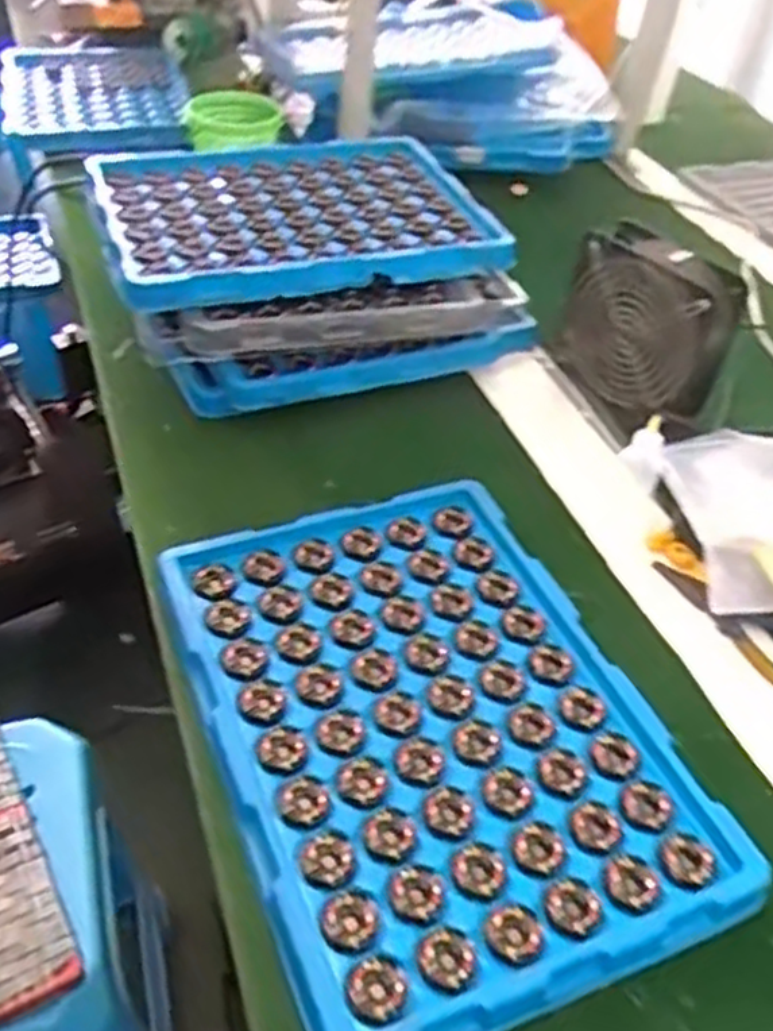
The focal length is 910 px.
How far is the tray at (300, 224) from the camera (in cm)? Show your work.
Edges: (107, 259), (509, 232)
Actual span ~ 40.6 cm
Span in the image = sqrt((509 - 107)**2 + (259 - 232)**2) = 403 px
Depth = focal length * actual span / span in the image = 910 * 40.6 / 403 = 91.7 cm
